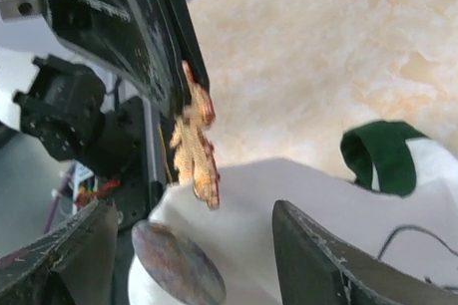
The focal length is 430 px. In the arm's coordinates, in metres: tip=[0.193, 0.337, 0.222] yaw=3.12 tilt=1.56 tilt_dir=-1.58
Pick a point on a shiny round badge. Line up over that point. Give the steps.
Shiny round badge: at (175, 260)
Going straight down, the gripper lands at: (191, 208)
Gap right in the picture ≈ -0.009 m
Gap up in the picture ≈ -0.015 m
Picture right, in the arm's axes = (cos(yaw), sin(yaw)) = (cos(3.12), sin(3.12)) = (-1.000, 0.022)
Picture up, in the arm's axes = (-sin(yaw), cos(yaw)) = (-0.022, -1.000)
Move = gap right × picture right + gap up × picture up = -0.009 × (-1.000, 0.022) + (-0.015) × (-0.022, -1.000) = (0.009, 0.015) m
Target = tip + move = (0.193, 0.337) + (0.009, 0.015) = (0.202, 0.352) m
Length of the move = √(0.009² + 0.015²) = 0.017 m
Lined up to begin with (within 0.02 m)? 0.017 < 0.02, so yes
